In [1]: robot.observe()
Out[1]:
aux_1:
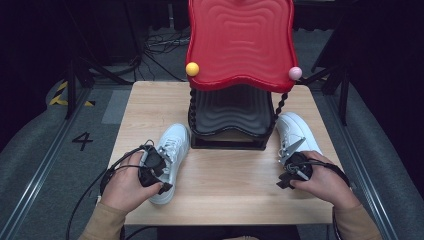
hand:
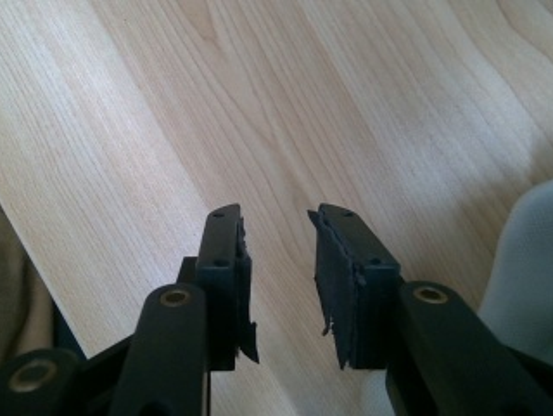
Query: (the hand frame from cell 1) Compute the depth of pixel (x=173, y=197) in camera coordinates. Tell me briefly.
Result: I'd say 6.3 inches.
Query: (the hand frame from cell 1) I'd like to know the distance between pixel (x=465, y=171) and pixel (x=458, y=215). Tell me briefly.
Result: I'd say 0.7 inches.
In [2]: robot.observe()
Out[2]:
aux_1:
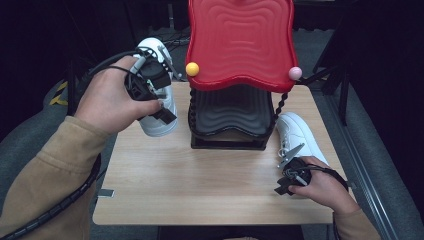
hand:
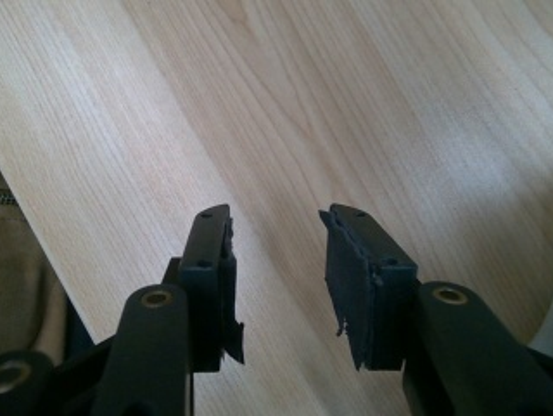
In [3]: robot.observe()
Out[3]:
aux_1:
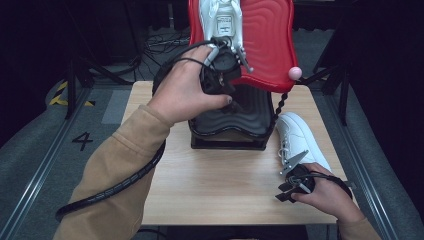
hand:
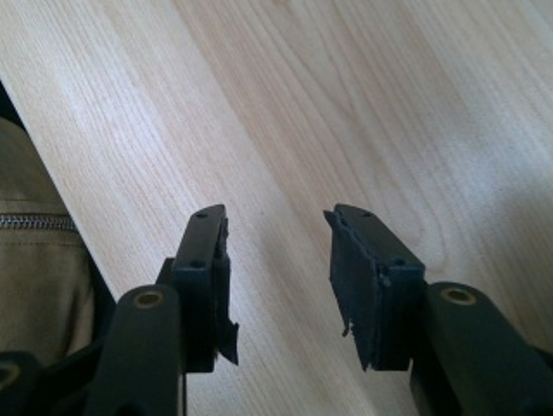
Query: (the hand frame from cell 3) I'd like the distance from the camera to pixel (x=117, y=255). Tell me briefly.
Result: I'd estimate 5.9 inches.
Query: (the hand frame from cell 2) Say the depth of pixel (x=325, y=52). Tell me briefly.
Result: 5.8 inches or so.
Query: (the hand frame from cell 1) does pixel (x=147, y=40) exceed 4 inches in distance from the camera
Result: Yes.
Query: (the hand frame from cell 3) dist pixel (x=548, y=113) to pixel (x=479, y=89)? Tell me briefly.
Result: About 1.0 inches, straight-line.
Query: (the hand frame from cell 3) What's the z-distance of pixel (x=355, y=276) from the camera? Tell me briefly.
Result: I'd estimate 3.5 inches.
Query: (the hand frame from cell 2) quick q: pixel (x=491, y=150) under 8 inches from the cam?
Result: Yes.
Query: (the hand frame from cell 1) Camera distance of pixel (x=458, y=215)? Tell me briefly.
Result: The depth is 6.3 inches.
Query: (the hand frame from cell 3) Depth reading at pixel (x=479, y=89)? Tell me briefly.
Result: Close to 5.7 inches.
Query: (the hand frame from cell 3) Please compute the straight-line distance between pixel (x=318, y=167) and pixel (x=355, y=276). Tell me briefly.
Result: The distance is about 2.6 inches.
